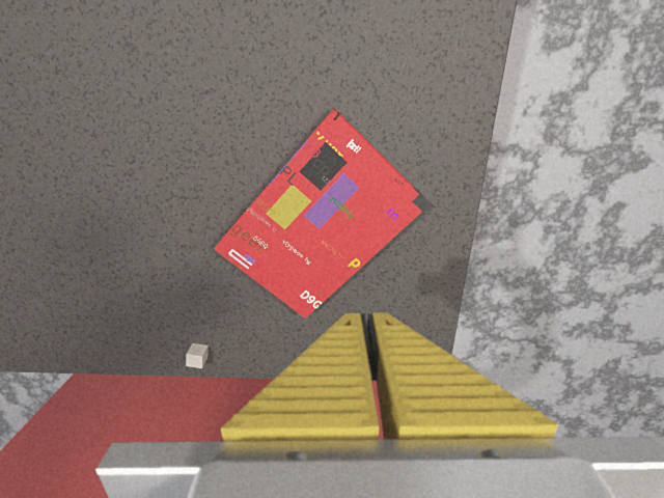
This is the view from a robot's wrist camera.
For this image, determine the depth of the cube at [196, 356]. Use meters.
0.409 meters
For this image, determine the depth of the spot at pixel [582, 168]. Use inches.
38.8 inches
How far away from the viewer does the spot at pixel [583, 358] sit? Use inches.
49.7 inches
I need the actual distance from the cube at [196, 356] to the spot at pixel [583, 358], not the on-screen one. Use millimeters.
1389 millimeters
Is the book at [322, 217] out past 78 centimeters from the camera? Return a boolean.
false
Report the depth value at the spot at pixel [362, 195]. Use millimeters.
315 millimeters
